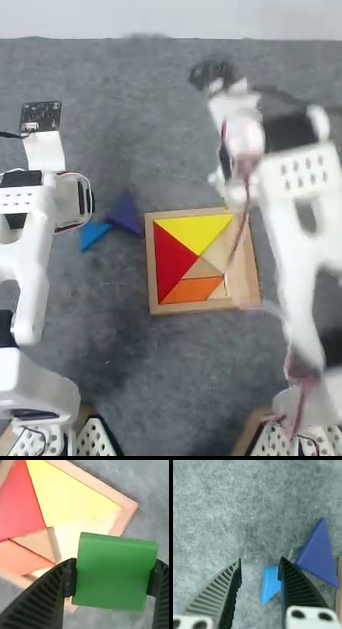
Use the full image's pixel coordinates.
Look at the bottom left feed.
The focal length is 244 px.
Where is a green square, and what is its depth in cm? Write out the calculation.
Location: (113, 572)
Edges: (75, 568), (149, 577)
Span in pixels = sqrt((149 - 75)**2 + (577 - 568)**2) = 75 px
Actual span ~ 3.9 cm
Depth = focal length * actual span / span in pixels = 244 * 3.9 / 75 = 12.7 cm
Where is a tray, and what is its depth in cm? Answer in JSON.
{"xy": [130, 509], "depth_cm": 22.9}
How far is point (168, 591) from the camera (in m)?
0.105
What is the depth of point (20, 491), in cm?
21.9
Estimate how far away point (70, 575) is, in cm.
11.8
